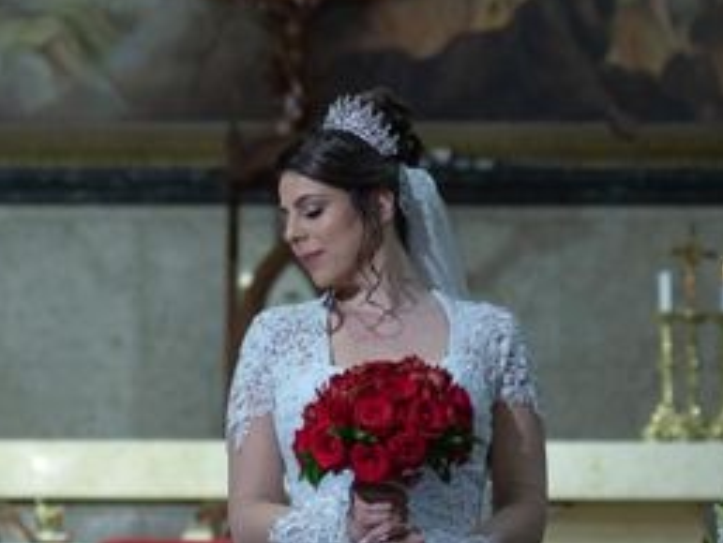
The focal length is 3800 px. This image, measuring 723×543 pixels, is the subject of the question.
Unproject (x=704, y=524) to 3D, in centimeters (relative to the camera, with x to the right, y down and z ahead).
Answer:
(140, 103, 1553)

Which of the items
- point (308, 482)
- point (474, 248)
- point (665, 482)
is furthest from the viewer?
point (474, 248)

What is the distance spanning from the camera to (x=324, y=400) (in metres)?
6.79

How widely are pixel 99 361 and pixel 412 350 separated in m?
11.9

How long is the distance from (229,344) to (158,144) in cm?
241

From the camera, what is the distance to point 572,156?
19316 millimetres

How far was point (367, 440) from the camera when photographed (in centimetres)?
677

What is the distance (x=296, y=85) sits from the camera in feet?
60.2

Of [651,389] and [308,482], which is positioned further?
[651,389]

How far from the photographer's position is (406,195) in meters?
7.56

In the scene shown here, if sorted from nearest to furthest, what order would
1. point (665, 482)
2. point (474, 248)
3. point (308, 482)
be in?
point (308, 482)
point (665, 482)
point (474, 248)

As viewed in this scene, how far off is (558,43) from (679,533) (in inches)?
164

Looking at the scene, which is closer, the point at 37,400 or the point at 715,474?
the point at 715,474

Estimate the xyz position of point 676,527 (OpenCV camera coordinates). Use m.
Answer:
(1.32, 1.07, 15.91)

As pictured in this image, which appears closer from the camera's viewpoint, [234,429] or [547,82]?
[234,429]

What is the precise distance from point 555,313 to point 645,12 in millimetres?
1623

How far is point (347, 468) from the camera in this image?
22.4ft

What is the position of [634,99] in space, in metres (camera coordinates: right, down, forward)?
(1.40, -0.88, 19.44)

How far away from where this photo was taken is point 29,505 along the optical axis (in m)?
16.7

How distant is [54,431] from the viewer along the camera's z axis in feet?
62.9

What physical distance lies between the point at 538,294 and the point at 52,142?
259cm

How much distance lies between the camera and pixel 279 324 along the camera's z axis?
7.42m

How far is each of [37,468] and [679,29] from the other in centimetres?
527
